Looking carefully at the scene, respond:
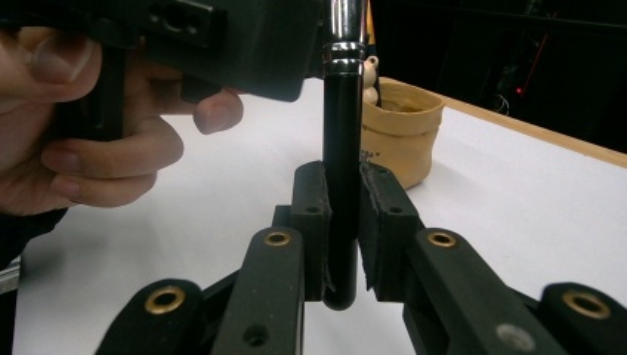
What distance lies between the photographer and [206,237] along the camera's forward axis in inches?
9.16

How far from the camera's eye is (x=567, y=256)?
0.730 feet

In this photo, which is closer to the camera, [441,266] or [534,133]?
[441,266]

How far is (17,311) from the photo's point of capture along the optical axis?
0.18 metres

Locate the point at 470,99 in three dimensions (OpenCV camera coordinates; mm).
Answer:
(751, -367, 1523)

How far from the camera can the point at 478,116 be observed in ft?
1.62

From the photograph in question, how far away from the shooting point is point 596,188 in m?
0.29

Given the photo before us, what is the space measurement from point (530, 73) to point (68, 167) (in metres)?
2.15

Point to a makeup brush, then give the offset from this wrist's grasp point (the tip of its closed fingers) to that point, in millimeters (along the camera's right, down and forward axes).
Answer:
[340,184], offset (-1, -5, -25)

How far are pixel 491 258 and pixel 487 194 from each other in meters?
0.08

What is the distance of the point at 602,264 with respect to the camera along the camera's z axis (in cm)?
21.8

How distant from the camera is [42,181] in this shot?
0.15 metres

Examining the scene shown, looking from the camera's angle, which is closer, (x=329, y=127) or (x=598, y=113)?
(x=329, y=127)

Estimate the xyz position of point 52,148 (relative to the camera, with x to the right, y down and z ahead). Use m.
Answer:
(-0.116, -0.013, 0.141)

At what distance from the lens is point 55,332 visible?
169 millimetres

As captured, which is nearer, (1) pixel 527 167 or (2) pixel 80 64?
(2) pixel 80 64

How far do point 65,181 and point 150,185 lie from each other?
3.7cm
